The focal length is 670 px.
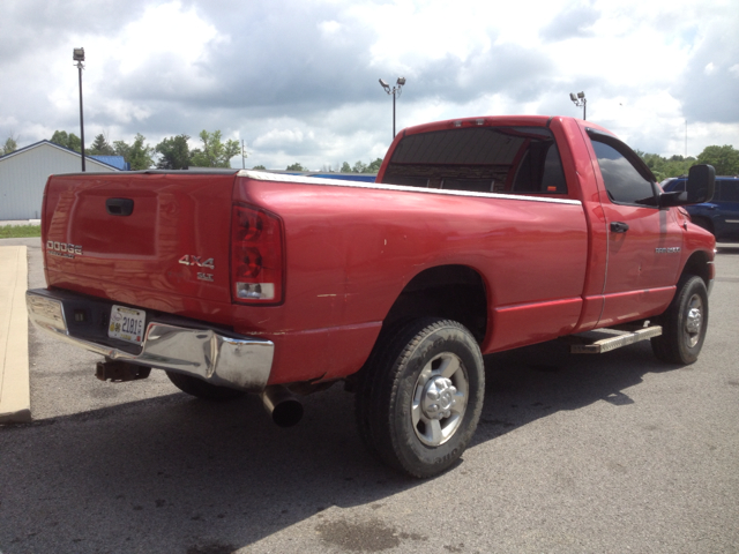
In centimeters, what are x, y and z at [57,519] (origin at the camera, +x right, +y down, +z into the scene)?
(-139, 108, 299)

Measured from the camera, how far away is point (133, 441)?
13.0 feet

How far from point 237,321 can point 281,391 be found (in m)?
0.49

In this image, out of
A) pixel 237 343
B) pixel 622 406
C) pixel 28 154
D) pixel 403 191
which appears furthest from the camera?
pixel 28 154

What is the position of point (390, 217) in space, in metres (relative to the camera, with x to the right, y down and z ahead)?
(0.10, -0.28, 3.17)

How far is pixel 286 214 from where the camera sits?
2.77 metres

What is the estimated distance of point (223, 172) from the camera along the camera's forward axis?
2852mm

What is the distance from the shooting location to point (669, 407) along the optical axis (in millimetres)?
4738

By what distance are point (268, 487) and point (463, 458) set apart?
3.68ft

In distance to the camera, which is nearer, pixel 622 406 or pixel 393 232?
pixel 393 232

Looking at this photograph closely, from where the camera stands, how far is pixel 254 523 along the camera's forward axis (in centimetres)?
299

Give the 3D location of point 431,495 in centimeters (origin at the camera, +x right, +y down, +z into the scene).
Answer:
(30, 108, 331)

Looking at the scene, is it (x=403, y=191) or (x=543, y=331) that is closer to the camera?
(x=403, y=191)

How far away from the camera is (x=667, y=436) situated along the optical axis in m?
4.13

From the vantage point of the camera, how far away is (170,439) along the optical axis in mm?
4023

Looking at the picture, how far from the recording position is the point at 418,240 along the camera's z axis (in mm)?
3289

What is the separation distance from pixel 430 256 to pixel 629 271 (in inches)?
86.6

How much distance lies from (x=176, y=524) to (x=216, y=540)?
248 mm

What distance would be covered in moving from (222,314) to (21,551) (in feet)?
4.07

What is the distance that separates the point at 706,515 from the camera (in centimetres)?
311

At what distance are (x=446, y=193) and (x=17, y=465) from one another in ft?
8.86

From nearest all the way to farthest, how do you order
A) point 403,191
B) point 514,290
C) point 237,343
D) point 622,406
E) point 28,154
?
1. point 237,343
2. point 403,191
3. point 514,290
4. point 622,406
5. point 28,154

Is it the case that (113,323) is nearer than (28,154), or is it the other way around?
(113,323)
